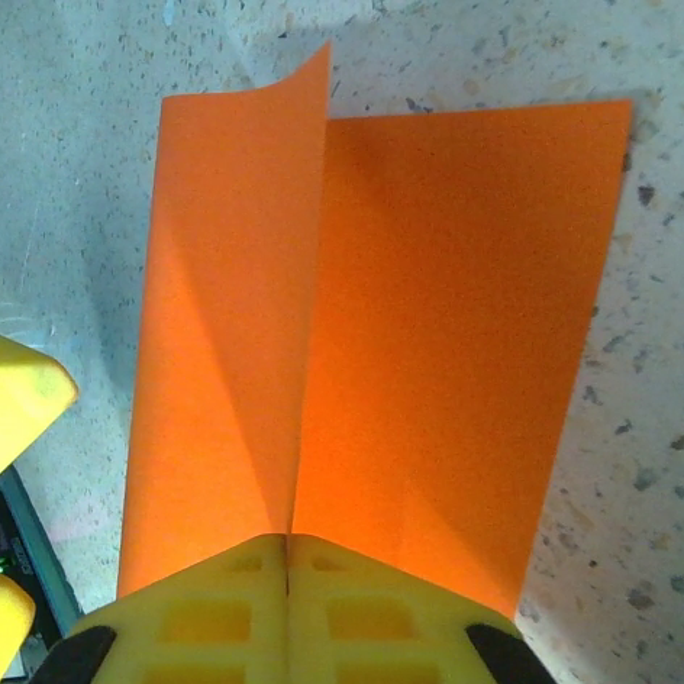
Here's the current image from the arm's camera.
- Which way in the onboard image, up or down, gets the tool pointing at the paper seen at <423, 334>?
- Camera frame says up.
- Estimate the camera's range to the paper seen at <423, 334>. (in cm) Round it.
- Maybe 10cm.
